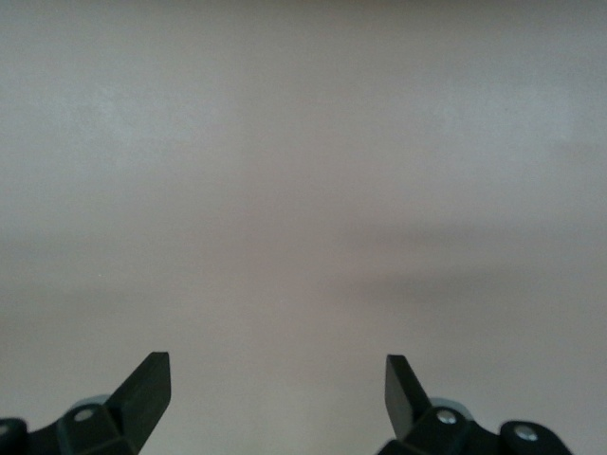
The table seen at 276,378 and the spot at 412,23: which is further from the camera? The table seen at 276,378
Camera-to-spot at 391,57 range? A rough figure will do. 51cm
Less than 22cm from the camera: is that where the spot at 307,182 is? Nope
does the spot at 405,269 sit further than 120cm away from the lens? Nope
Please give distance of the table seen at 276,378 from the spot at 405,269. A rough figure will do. 27cm
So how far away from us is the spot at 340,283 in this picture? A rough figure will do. 57cm
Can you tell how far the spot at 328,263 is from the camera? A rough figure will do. 56cm
